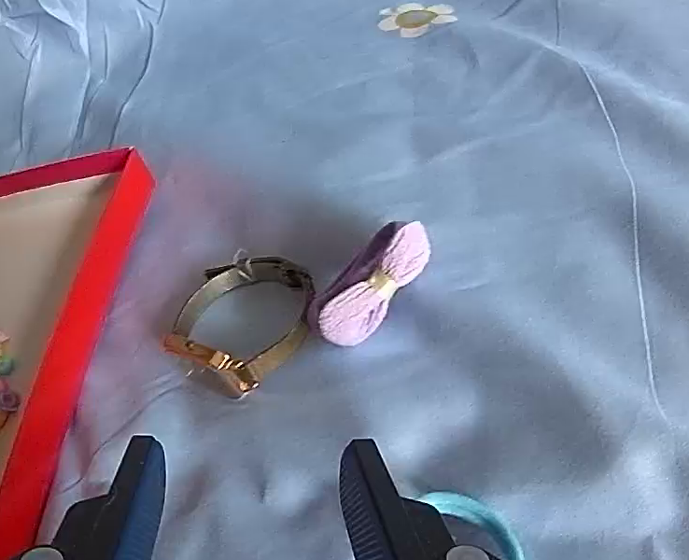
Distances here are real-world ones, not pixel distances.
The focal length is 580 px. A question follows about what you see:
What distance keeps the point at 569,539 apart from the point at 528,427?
37 millimetres

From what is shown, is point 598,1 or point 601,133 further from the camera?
point 598,1

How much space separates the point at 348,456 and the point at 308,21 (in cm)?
30.5

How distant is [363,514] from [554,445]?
8.4 cm

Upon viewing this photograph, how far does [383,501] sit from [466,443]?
8.1 centimetres

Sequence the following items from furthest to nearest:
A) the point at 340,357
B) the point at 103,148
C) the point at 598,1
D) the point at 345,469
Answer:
the point at 103,148 → the point at 598,1 → the point at 340,357 → the point at 345,469

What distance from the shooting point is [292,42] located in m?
0.332

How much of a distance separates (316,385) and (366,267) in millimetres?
44

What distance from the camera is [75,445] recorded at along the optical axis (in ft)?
0.693

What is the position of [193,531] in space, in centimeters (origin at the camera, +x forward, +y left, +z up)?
(17.6, 4.9, -8.5)

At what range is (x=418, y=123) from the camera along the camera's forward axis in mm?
255

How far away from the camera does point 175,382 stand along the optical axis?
8.68 inches

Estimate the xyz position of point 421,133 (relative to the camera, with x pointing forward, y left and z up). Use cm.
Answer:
(25.1, -3.6, 6.5)

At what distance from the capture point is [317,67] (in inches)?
12.10

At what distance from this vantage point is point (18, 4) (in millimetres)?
399

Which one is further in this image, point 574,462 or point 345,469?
point 574,462

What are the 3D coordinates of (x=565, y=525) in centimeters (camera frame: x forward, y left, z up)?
(14.4, -6.5, -6.7)

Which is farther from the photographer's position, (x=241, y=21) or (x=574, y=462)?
(x=241, y=21)

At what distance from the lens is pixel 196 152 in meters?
0.294

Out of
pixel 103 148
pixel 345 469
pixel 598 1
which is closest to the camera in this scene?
pixel 345 469

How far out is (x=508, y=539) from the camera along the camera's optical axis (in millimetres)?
143

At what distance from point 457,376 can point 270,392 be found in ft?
0.221

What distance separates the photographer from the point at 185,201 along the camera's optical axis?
285 millimetres
